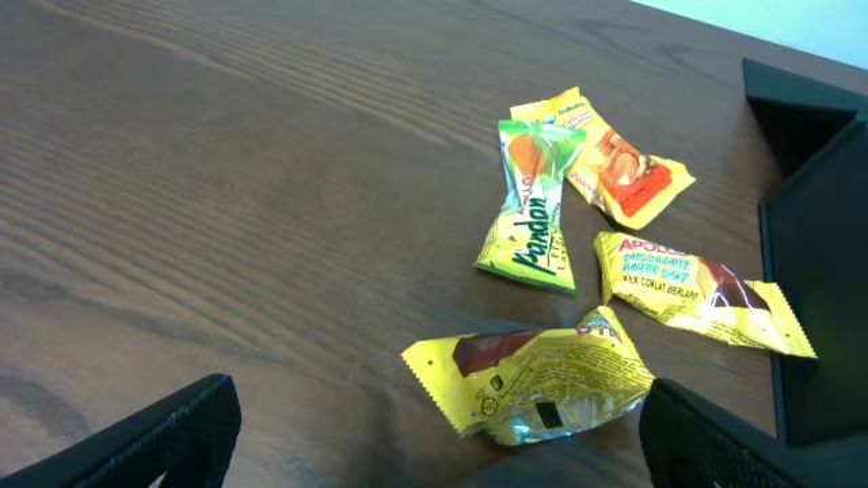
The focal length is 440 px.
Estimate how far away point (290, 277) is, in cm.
23.4
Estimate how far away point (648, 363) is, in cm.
23.0
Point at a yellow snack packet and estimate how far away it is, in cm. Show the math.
Pixel: (532, 385)
Endpoints: (434, 399), (641, 360)
Size in the image = sqrt((641 - 434)**2 + (399 - 360)**2) = 211 px
True size ~ 9.2 cm
Distance from the camera = focal length * true size / size in the image = 440 * 9.2 / 211 = 19.2 cm
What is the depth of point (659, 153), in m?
0.340
